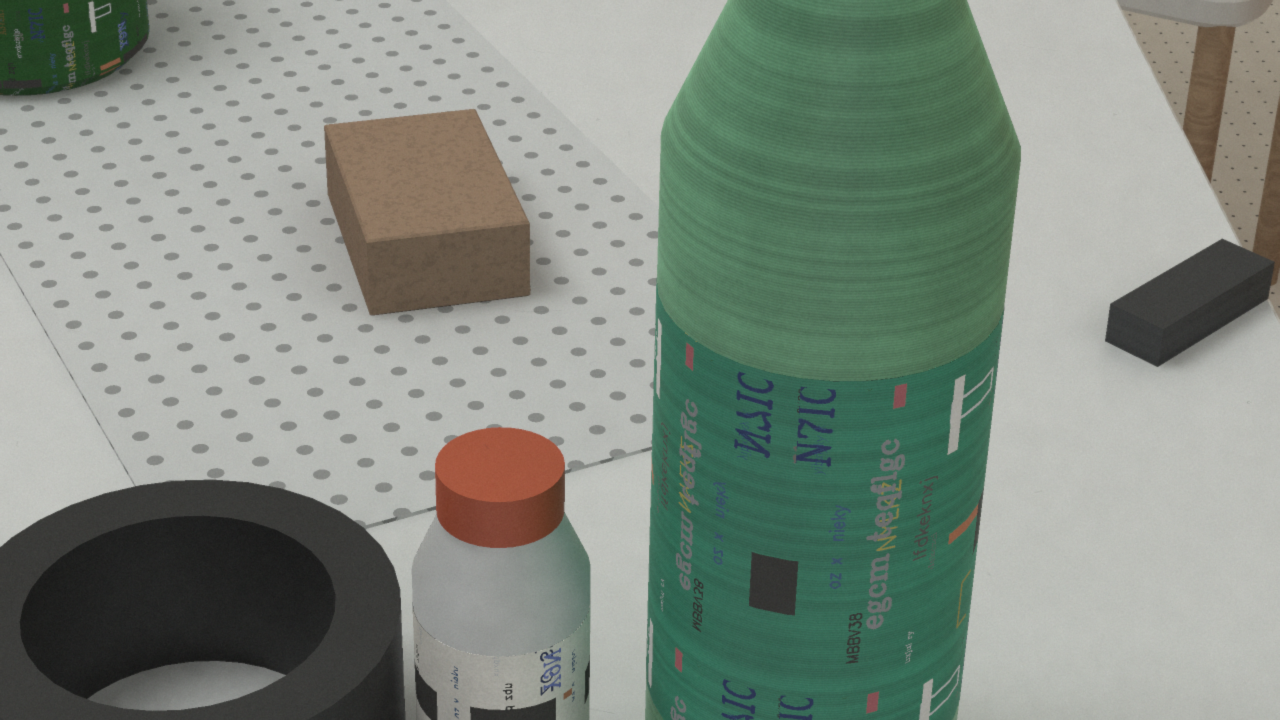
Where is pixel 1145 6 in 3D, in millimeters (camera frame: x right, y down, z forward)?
(386, -270, 1948)

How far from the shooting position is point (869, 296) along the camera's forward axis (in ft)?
1.69

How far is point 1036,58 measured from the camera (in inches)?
39.22

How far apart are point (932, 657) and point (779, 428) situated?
0.08 metres

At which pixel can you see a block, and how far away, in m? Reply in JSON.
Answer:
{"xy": [1189, 302], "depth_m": 0.817}

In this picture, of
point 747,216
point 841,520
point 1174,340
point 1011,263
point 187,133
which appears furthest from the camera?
point 187,133

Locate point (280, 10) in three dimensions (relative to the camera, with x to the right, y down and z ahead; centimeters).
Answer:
(-14.3, -13.9, 101.6)

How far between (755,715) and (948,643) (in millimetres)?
47

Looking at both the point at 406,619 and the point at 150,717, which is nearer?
the point at 150,717

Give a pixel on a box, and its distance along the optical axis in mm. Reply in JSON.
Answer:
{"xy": [426, 212], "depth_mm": 825}

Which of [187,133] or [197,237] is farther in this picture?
[187,133]

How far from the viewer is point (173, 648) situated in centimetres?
67.6

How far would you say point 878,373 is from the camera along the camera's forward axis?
1.728ft

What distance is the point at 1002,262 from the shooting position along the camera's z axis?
53.6cm

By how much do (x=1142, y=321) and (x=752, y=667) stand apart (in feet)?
0.93

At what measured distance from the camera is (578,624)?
602 mm

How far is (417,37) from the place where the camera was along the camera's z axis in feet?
3.27

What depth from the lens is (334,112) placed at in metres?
0.94

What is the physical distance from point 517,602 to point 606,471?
172 mm
